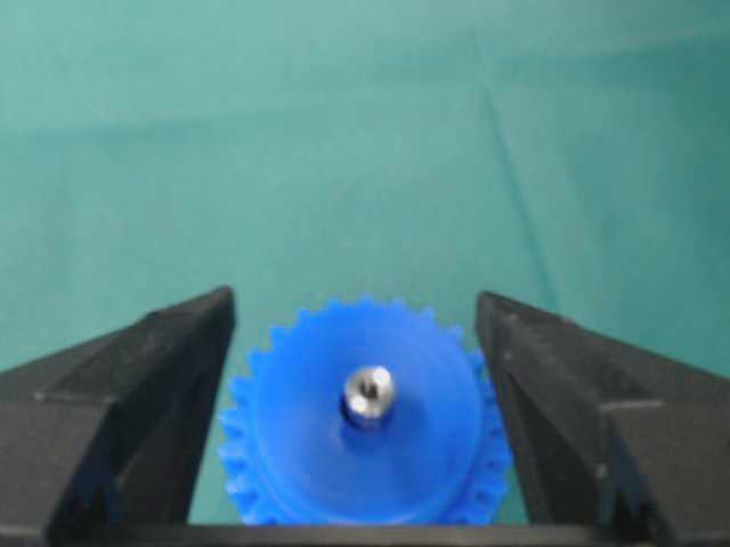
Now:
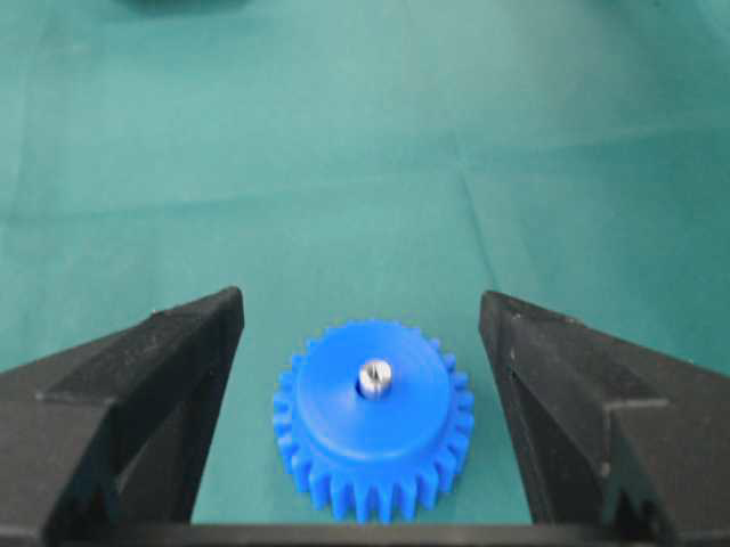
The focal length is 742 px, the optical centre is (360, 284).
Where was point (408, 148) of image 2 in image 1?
[414, 53]
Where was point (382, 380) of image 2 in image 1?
[382, 399]
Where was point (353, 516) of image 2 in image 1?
out of view
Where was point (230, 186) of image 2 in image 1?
[175, 104]
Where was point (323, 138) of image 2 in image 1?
[299, 39]
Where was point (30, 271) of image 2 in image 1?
out of view
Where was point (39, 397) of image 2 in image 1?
on the gripper
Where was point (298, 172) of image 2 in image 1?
[265, 85]
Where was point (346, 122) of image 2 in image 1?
[330, 18]
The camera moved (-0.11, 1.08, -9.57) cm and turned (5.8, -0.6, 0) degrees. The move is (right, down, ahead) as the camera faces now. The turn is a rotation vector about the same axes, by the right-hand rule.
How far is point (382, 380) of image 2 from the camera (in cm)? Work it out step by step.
In image 1: (382, 399)
Lens distortion: small
Without the rotation = (382, 399) rotated by (-5.8, 0.6, 0) degrees = (390, 477)
Shift in y = 477 - 380 = 97 px
Pixels from centre = 477 - 284 = 193 px
Depth = (focal length · move down - pixels from centre · move ahead) / shift = (742 · 1.08 - 193 · (-9.57)) / 97 = (801.36 - (-1847.01)) / 97 = 2648.37 / 97 = 27.3 cm
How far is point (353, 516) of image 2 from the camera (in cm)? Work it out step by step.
In image 1: out of view, so can't triangulate
Estimated depth ≈ 29.4 cm
